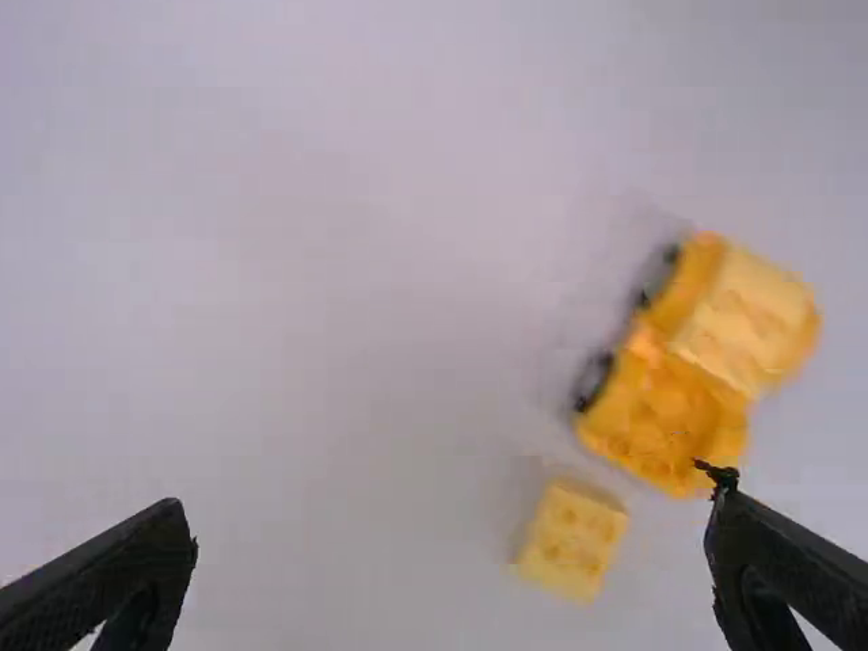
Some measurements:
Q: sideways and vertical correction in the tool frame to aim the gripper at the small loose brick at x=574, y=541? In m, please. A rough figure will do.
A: Right by 0.05 metres / down by 0.09 metres.
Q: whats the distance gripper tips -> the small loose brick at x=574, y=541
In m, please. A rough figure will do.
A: 0.13 metres.
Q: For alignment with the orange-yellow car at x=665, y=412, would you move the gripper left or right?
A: Right.
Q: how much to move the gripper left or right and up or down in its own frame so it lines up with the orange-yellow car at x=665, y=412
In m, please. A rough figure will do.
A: Right by 0.08 metres / down by 0.04 metres.
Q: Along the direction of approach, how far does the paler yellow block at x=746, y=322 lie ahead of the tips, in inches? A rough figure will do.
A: 4 inches.
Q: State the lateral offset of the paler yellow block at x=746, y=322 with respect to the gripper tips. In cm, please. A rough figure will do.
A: Right by 10 centimetres.
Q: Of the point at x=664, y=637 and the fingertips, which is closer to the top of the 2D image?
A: The fingertips.
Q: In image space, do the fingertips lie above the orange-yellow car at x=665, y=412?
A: No.
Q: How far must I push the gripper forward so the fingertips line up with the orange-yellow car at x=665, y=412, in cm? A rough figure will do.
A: 9 centimetres.
